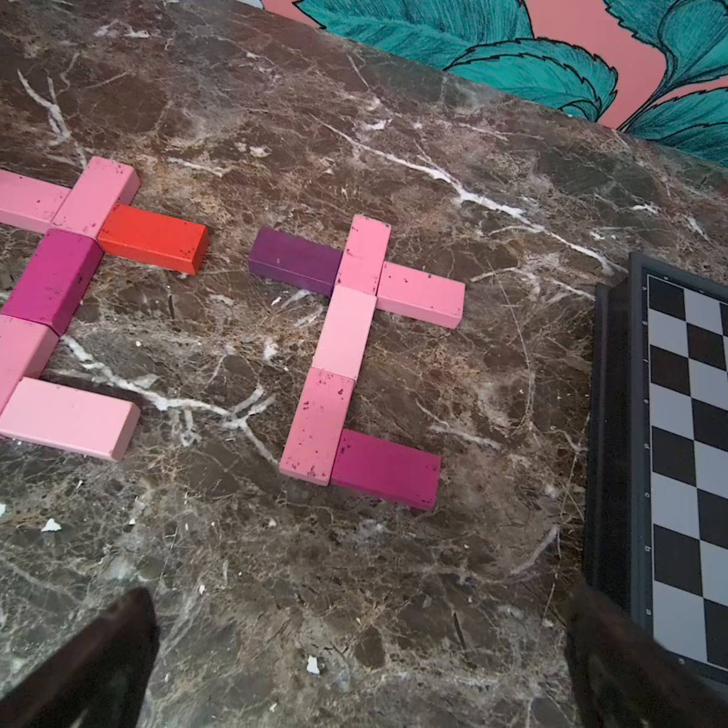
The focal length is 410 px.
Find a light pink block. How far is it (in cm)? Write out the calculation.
Location: (312, 441)
Opposite edges: (302, 478), (334, 373)
Span in pixels = √((334 − 302)² + (478 − 373)²) = 110 px
Real span ≈ 6.1 cm
Depth = focal length × real span / span in pixels = 410 × 6.1 / 110 = 22.7 cm
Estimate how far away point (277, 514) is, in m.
0.23
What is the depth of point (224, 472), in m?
0.23
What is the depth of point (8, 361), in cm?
22.2
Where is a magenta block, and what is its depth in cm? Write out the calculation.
Location: (62, 266)
Opposite edges: (33, 321), (76, 234)
Span in pixels = √((76 − 33)² + (321 − 234)²) = 97 px
Real span ≈ 5.8 cm
Depth = focal length × real span / span in pixels = 410 × 5.8 / 97 = 24.5 cm
